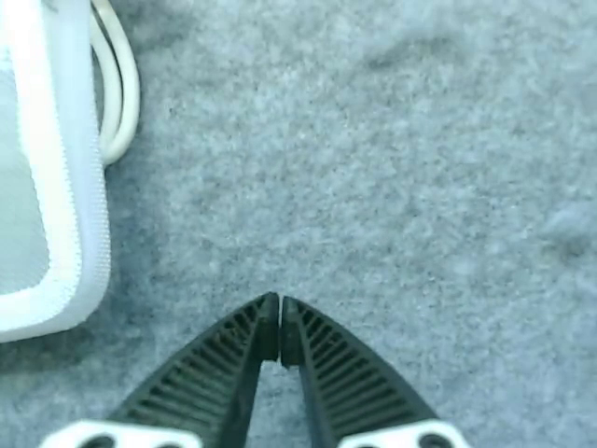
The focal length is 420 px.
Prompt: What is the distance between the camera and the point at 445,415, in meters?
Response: ~0.127 meters.

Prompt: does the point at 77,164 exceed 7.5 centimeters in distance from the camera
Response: Yep.

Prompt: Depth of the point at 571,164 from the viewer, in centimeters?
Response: ~13.6 centimeters.

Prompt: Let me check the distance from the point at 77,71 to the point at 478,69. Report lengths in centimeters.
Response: ~12.9 centimeters.

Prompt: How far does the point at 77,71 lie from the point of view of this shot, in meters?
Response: ~0.128 meters.

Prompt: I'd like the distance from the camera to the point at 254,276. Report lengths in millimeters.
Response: ~140 millimeters.

